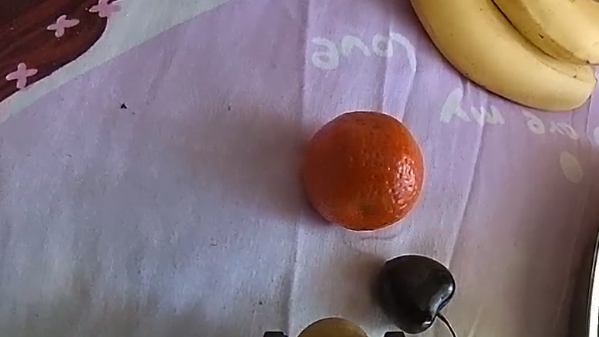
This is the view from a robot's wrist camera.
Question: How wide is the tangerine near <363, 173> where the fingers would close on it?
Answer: 0.039 m.

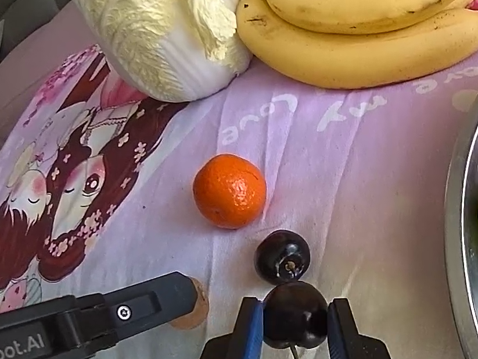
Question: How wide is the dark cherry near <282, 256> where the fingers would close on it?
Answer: 0.027 m.

